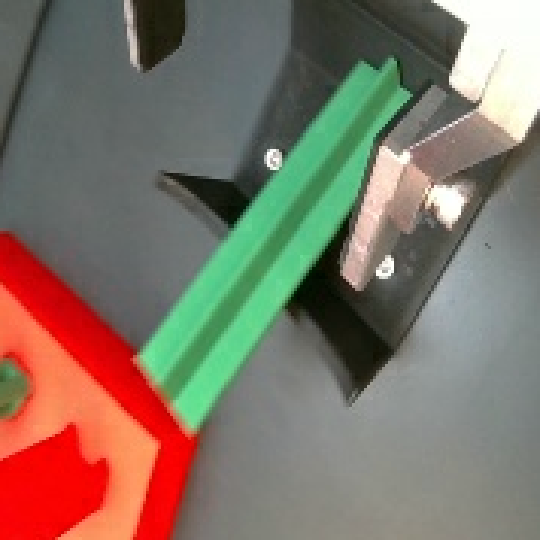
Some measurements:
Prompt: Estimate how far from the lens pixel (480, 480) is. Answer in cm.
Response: 24.7cm

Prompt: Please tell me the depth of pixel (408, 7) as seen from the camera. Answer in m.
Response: 0.248m

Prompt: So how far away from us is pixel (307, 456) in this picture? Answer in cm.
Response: 28.5cm

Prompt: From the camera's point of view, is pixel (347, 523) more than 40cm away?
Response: nope

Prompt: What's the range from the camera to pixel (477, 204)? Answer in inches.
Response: 9.2in

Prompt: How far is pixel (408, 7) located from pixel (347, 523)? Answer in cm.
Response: 21.2cm

